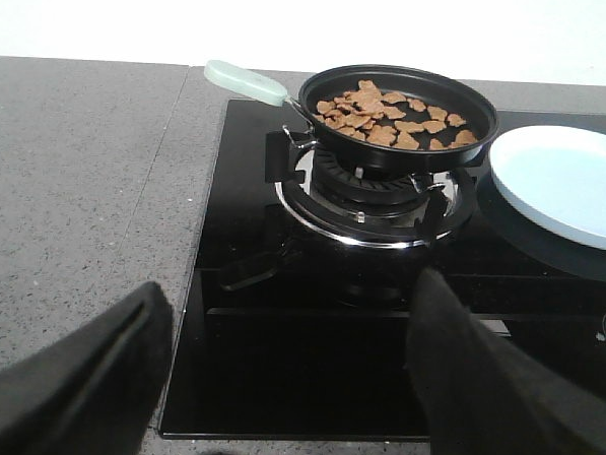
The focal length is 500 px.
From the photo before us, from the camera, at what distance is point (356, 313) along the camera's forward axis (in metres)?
0.351

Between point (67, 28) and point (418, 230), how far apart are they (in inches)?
20.85

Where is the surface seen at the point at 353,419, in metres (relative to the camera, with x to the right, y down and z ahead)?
(0.029, 0.110, 0.292)

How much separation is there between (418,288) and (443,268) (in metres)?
0.278

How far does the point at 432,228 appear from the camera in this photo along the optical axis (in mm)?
390

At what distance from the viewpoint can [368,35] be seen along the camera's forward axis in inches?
25.75

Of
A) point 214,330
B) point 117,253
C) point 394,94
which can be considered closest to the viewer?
point 214,330

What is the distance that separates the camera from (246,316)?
344 mm

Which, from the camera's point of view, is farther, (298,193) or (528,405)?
(298,193)

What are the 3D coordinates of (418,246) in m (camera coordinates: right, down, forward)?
(0.094, 0.015, 0.405)

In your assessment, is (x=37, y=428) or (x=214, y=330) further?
(x=214, y=330)

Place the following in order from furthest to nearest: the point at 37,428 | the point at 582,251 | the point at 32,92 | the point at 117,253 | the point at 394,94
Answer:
the point at 32,92
the point at 394,94
the point at 582,251
the point at 117,253
the point at 37,428

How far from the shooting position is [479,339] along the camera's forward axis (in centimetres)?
9.1

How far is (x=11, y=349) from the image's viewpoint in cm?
31.8

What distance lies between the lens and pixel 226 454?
27.5 cm

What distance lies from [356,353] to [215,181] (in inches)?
8.64

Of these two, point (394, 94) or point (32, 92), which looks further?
point (32, 92)

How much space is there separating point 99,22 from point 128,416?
2.158 ft

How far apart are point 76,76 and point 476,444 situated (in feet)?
2.157

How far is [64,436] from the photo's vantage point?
73 millimetres

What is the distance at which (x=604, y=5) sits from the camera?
63.5 cm

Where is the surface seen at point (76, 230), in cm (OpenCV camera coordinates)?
(-18.3, 0.2, 40.6)

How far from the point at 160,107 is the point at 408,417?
43.8 centimetres
